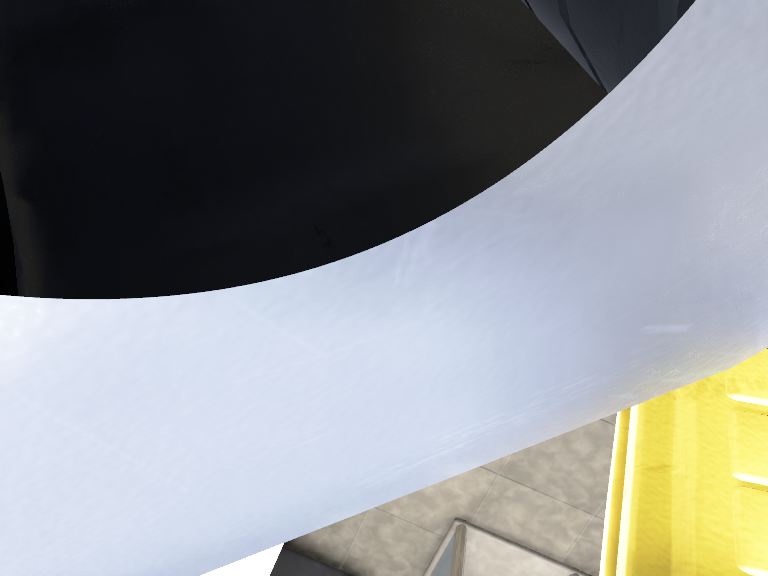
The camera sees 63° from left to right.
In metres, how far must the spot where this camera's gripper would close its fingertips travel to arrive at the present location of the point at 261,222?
0.056

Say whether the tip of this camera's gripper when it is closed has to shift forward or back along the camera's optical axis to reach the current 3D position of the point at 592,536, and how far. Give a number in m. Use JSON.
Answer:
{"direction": "forward", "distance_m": 1.725}

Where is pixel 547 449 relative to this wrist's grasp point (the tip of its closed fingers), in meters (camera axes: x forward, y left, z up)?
(1.643, -0.466, -0.466)

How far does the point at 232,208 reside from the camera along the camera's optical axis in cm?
9.3

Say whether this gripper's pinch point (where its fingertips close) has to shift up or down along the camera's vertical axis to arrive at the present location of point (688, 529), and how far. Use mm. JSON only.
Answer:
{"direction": "down", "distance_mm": 32}

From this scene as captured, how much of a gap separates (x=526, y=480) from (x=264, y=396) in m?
1.947

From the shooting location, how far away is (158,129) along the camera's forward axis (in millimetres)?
92

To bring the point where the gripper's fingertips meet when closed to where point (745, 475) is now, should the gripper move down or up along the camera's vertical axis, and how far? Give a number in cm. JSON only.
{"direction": "down", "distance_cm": 2.8}

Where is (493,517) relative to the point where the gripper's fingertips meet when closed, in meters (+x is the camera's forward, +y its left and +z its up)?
(1.767, -0.335, -0.703)

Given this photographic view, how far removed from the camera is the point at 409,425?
0.099 feet

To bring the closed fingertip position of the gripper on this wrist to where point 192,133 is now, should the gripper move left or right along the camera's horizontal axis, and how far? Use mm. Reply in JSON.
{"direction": "left", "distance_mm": 25}

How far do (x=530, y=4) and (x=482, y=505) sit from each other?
1970 mm

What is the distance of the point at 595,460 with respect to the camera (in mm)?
1774

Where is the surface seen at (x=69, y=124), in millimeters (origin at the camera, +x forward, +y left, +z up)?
(92, 46, 24)

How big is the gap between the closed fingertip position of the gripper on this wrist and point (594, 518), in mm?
1934

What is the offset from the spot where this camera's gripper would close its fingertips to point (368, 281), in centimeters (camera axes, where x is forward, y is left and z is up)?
(-12.6, -0.2, -0.8)

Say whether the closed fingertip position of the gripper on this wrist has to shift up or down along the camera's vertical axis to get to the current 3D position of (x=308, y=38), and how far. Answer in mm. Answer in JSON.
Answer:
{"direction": "up", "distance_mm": 28}

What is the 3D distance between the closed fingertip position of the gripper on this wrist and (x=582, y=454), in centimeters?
178.6

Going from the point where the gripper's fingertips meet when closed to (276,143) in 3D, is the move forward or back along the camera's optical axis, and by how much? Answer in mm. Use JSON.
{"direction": "back", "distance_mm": 53}
